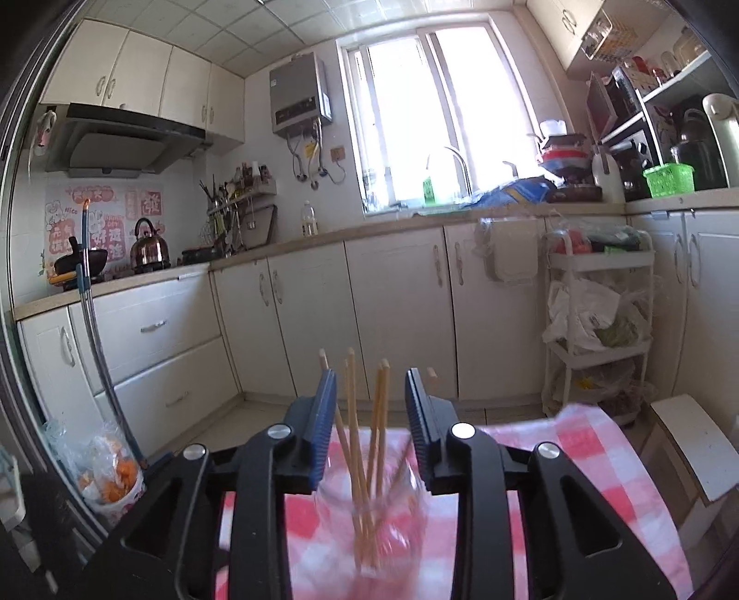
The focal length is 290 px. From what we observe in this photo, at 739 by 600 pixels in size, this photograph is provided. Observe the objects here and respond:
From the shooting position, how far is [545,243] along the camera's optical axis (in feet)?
2.50

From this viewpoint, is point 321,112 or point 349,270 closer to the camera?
point 349,270

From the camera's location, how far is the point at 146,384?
0.86 m

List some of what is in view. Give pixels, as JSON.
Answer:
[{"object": "jar", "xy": [370, 517]}, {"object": "chopsticks", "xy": [353, 416]}]

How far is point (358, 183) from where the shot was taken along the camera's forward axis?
1.52 m

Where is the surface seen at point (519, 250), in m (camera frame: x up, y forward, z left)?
(0.174, 0.751, -0.439)

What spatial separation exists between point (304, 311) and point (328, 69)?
5.324 feet

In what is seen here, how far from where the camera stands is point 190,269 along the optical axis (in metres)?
1.15

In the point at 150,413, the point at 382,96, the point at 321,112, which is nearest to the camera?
the point at 150,413

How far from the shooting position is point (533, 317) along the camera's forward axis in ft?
2.83

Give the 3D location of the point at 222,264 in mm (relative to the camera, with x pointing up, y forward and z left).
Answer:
(220, 1247, 729)

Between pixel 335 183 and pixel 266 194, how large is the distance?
0.47 meters

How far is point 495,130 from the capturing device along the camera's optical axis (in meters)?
1.30

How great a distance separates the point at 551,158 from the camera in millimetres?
951

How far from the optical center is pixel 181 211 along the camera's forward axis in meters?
1.57

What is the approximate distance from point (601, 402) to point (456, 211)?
83.9cm

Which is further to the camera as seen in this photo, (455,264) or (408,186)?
(408,186)

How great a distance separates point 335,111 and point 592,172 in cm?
147.1
